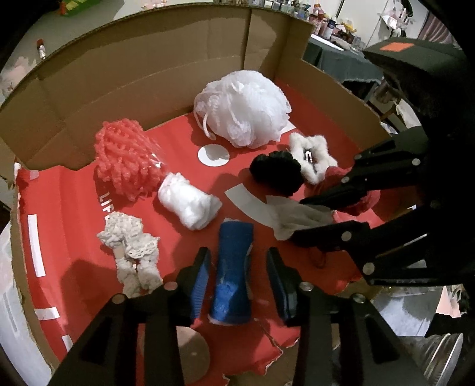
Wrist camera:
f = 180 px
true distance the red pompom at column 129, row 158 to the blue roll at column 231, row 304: 12 cm.
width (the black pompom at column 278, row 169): 5 cm.
